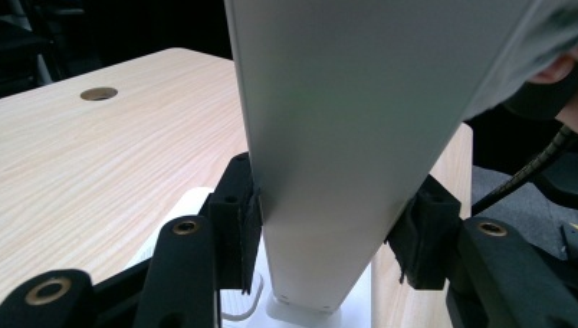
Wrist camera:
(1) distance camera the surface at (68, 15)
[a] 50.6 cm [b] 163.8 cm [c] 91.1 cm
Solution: b
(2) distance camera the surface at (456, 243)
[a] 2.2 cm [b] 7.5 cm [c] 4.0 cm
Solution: b
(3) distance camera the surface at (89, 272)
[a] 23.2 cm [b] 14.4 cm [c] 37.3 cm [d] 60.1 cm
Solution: a
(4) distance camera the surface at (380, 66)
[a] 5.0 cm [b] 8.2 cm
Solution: a
